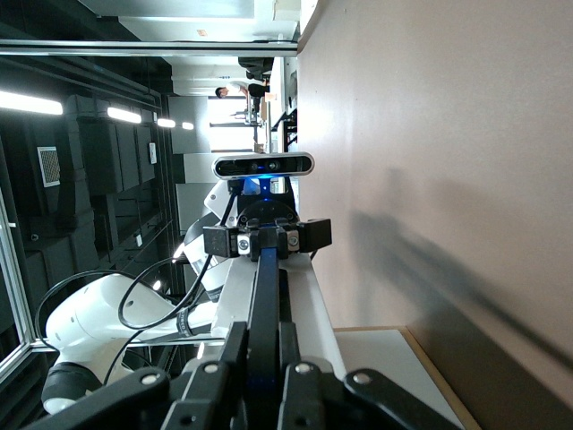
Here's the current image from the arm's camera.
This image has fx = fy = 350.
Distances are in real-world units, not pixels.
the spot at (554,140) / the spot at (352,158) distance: 43 cm
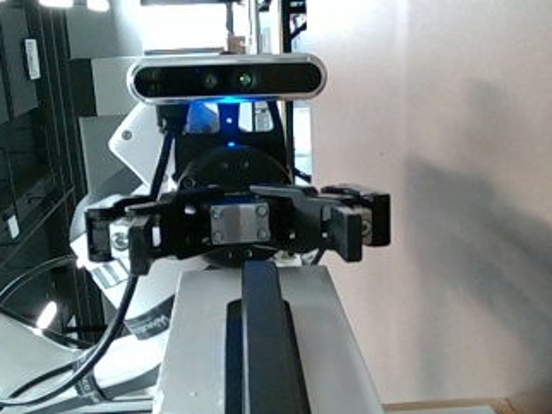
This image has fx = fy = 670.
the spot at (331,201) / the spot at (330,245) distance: 2 cm
